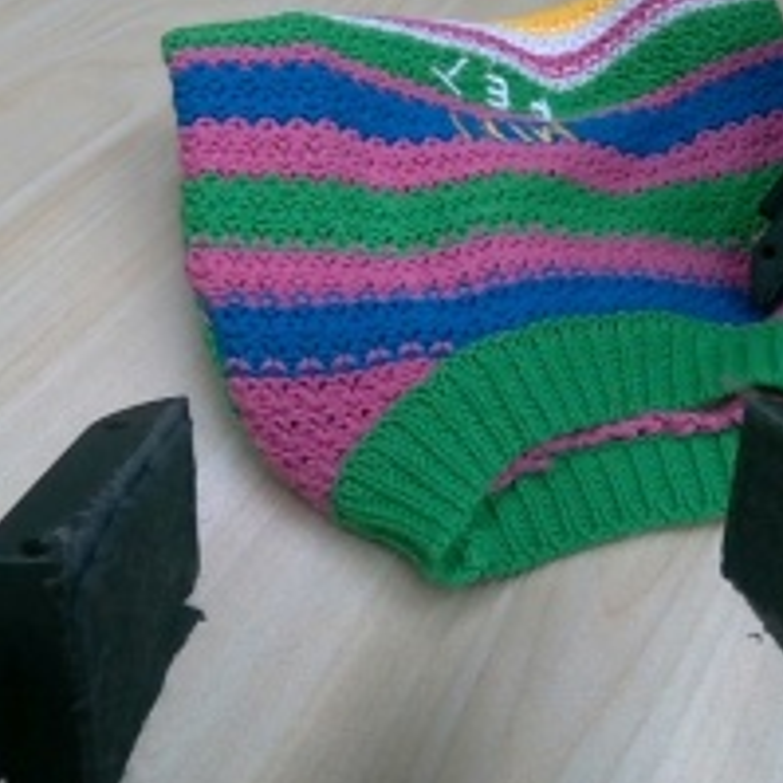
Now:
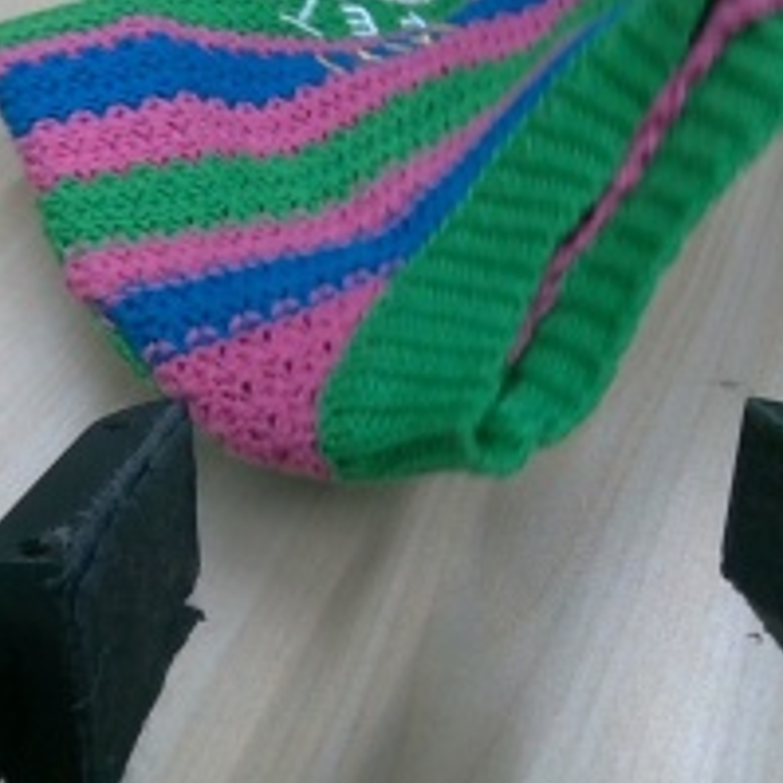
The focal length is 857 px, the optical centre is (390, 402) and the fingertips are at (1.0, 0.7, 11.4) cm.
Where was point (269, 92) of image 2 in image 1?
[401, 133]
